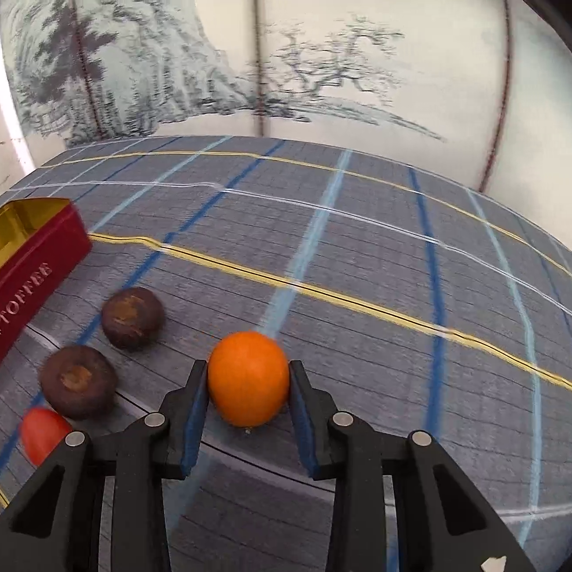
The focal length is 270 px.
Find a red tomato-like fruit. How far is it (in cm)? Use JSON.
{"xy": [42, 430], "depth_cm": 8.3}
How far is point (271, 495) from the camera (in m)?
0.094
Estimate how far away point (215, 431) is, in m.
0.115
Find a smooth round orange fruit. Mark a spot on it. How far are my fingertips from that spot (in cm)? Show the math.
Where the fingertips would meet: pixel (249, 373), depth ≈ 12.9 cm
Smooth round orange fruit: pixel (247, 368), depth ≈ 9.8 cm
Ahead = object depth − fingertip depth = 9.8 − 12.9 = -3.1 cm
Right of the fingertips ≈ -0.1 cm
Down from the fingertips ≈ -1.1 cm
Total distance = √(ahead² + right² + down²) = √((-3.1)² + (-0.1)² + (-1.1)²) = 3.3 cm
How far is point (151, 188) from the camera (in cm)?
28.8
